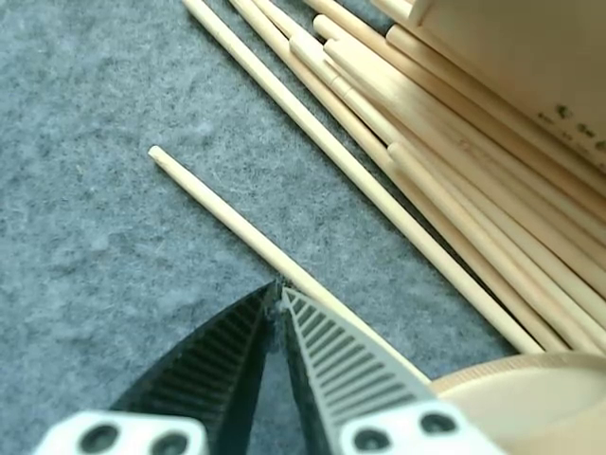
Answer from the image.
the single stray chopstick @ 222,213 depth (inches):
5.4
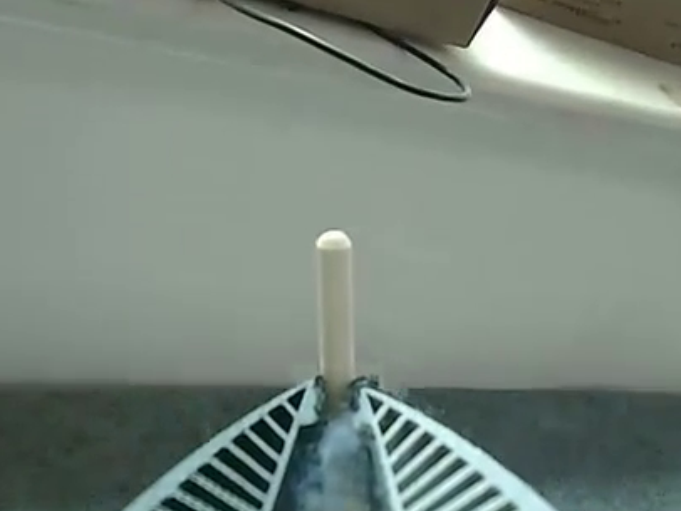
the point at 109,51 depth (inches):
13.1
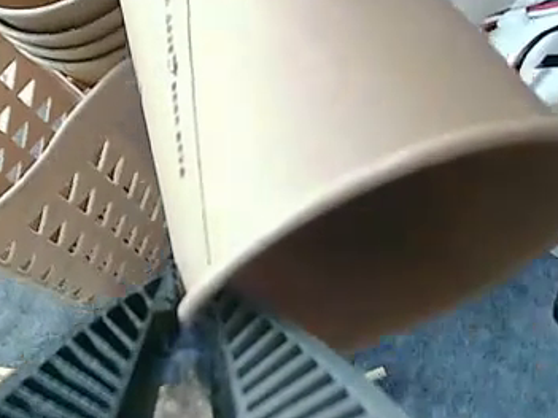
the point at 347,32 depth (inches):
4.5
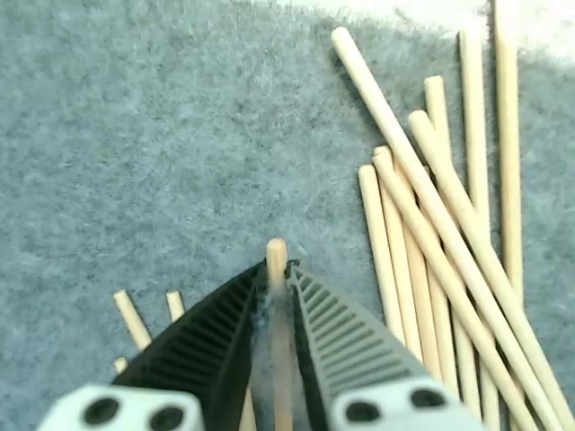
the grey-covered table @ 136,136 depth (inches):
5.4
